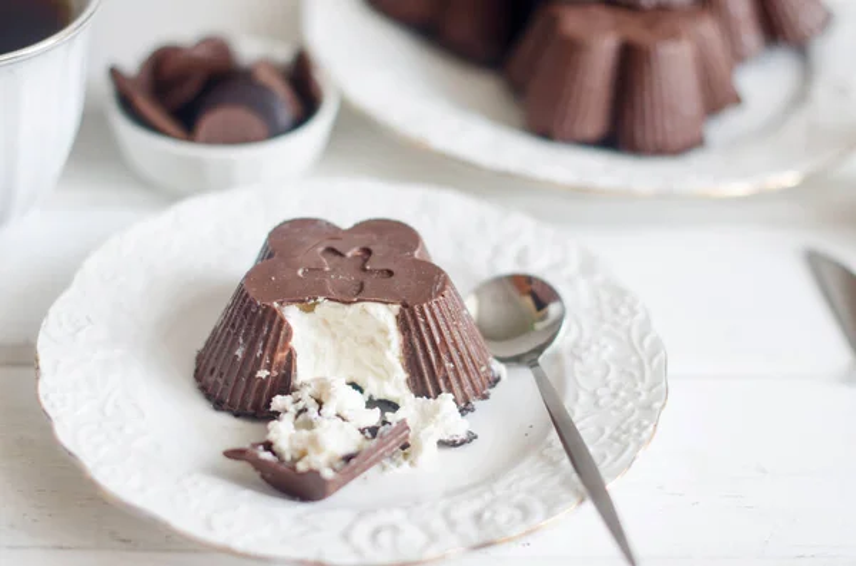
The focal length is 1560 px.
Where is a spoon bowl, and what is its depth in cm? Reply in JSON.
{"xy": [517, 317], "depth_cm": 45.7}
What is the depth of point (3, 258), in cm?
48.9
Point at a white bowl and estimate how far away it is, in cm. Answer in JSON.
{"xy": [227, 158], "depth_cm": 51.0}
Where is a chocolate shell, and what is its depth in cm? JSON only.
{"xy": [343, 278], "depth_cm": 42.7}
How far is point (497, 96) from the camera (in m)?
0.58
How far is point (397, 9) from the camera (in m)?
0.59
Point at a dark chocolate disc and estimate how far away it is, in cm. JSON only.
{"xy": [241, 113], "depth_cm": 51.6}
